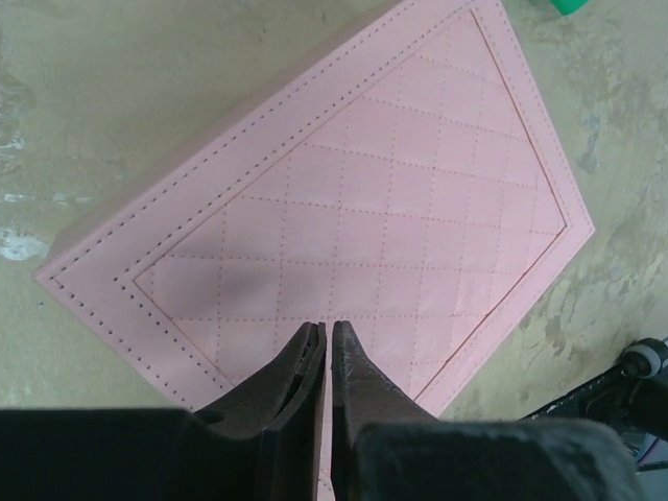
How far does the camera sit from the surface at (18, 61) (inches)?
8.6 in

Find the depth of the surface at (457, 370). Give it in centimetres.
23.5 cm

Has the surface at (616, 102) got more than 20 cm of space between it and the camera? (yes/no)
Yes

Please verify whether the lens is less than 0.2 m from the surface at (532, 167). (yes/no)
No

